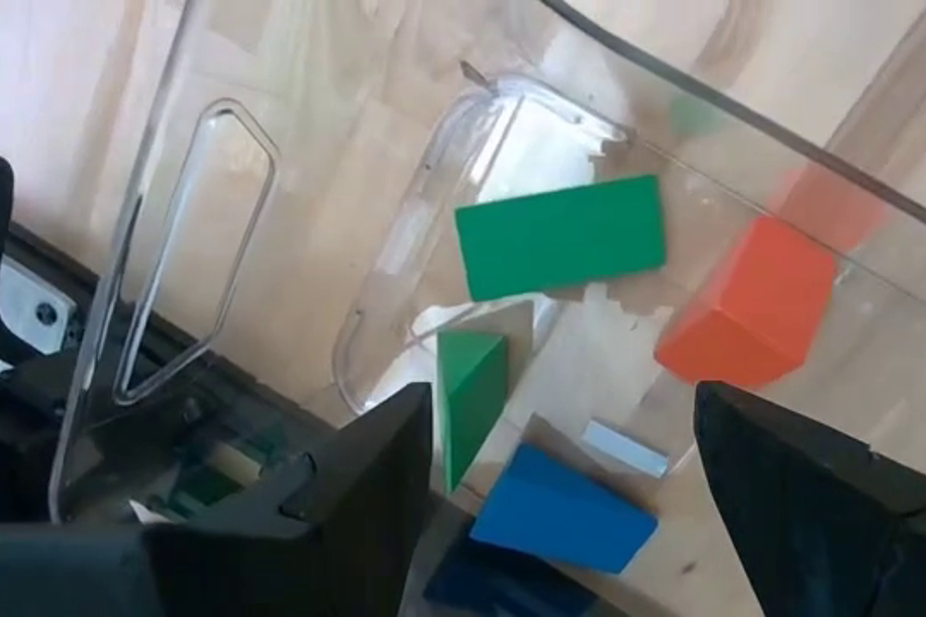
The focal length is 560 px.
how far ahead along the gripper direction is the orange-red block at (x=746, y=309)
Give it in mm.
Approx. 54mm.

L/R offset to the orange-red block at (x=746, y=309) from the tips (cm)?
Right 5.9cm.

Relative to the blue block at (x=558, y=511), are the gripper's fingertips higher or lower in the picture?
Higher.

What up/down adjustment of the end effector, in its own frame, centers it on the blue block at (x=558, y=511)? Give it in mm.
Down 90mm.

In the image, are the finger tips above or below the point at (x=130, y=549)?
Above.

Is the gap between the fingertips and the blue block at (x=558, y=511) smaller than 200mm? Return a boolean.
True

